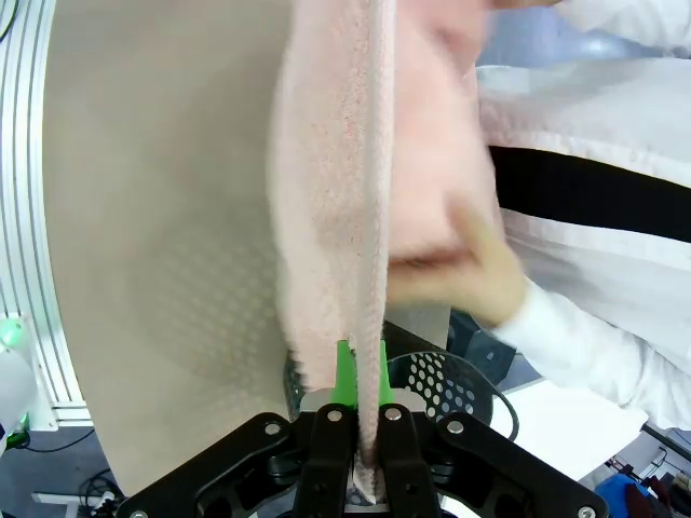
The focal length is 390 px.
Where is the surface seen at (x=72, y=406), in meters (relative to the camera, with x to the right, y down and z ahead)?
(-0.523, 0.268, 0.580)

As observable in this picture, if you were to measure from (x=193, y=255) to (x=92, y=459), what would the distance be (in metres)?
1.577

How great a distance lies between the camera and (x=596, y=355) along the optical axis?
0.371 meters

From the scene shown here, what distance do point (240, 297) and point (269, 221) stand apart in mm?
108

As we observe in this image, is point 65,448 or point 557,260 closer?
point 557,260

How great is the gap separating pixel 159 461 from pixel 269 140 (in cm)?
51.7

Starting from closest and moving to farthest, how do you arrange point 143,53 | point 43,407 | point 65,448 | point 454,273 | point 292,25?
1. point 454,273
2. point 143,53
3. point 292,25
4. point 43,407
5. point 65,448

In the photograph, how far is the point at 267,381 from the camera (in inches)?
21.72

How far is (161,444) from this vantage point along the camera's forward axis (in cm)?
51.6

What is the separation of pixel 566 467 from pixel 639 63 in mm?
1233

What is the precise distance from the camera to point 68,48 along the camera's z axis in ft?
1.109

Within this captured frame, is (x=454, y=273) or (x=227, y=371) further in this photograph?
(x=227, y=371)

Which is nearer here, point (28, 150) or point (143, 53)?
point (143, 53)

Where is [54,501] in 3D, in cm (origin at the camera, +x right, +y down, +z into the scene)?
(-142.5, 114.8, 124.7)

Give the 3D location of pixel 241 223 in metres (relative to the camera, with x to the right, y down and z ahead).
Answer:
(-0.134, -0.053, 0.481)

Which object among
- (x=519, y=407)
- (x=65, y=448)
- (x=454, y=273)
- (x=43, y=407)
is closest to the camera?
(x=454, y=273)

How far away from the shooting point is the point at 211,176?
17.81 inches

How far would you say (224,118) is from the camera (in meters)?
0.438

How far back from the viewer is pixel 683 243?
29.7 cm

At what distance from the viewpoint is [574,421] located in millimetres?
953

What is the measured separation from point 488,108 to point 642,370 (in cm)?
42.3

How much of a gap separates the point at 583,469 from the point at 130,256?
5.078ft

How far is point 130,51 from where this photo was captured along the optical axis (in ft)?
1.220
